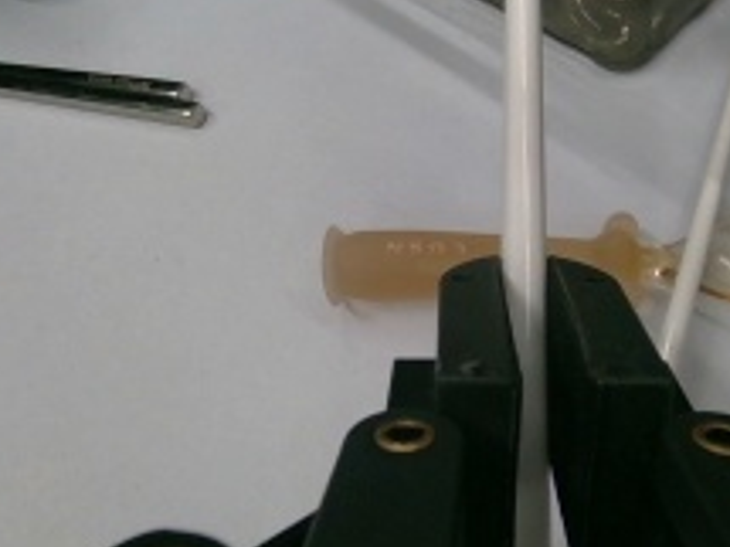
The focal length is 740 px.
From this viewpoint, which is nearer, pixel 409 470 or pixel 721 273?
pixel 409 470

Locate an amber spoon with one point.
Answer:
[612,263]

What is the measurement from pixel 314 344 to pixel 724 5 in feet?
0.53

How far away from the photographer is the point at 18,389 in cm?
21.4

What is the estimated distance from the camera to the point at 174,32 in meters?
0.28

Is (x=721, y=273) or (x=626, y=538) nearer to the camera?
(x=626, y=538)

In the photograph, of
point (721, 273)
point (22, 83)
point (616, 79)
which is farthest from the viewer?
point (22, 83)

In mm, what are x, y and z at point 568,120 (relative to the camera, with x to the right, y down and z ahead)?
(60, -45, 210)

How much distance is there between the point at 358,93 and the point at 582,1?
0.07 metres

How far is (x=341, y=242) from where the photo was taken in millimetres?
190

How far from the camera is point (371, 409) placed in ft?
0.59

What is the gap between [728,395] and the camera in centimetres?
15.9

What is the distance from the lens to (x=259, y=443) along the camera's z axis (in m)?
0.18

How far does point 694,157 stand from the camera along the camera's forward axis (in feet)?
0.63

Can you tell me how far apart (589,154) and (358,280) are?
0.07 m

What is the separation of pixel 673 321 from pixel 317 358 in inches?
3.50

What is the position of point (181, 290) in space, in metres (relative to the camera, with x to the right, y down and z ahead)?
(-0.051, 0.005, 0.216)

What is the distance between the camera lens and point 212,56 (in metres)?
0.27
